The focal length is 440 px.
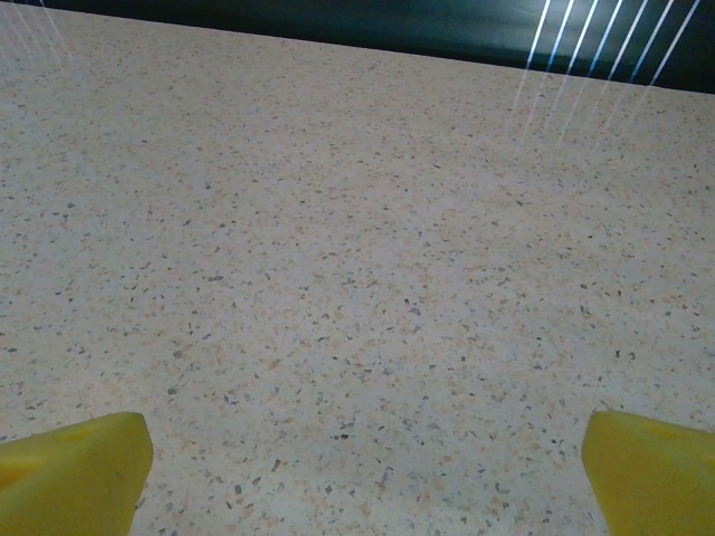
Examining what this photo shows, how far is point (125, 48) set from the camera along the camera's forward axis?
0.384m

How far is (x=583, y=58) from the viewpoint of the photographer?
1.264 ft

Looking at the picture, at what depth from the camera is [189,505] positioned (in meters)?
0.155

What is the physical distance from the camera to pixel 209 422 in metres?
0.174

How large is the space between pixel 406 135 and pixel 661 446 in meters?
0.267

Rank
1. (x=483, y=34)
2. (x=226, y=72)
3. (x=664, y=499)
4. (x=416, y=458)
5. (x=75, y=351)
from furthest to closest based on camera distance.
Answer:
(x=483, y=34) → (x=226, y=72) → (x=75, y=351) → (x=416, y=458) → (x=664, y=499)

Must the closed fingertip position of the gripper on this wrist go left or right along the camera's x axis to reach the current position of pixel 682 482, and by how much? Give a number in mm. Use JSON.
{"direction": "right", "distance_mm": 48}

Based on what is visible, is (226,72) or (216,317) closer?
(216,317)

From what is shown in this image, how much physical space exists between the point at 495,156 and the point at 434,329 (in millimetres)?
149

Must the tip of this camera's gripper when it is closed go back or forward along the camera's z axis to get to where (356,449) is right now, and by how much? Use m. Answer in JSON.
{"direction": "forward", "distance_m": 0.076}

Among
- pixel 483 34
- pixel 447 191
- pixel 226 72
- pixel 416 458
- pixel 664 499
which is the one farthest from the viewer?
pixel 483 34

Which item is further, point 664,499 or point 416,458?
point 416,458

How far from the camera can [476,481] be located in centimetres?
16.2

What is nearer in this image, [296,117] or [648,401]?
[648,401]

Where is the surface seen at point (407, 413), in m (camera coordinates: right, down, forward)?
(0.020, 0.058, 0.178)

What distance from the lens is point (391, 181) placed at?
0.900ft

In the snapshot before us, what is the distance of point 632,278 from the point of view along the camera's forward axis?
228 mm

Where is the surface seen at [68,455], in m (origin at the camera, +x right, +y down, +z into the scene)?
(-0.048, 0.030, 0.071)

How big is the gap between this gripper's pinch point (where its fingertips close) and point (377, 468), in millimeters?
82

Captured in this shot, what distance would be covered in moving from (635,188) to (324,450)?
251 mm

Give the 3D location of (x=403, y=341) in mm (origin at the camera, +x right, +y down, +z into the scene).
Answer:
(20, 31, 201)

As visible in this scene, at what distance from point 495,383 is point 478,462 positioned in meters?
0.035

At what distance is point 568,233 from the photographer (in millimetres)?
248

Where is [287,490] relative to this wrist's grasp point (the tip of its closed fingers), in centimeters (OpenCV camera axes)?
(-2.7, 4.5, 6.6)

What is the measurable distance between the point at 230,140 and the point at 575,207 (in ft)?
0.747

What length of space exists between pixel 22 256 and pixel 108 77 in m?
0.196

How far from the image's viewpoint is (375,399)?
18.2 cm
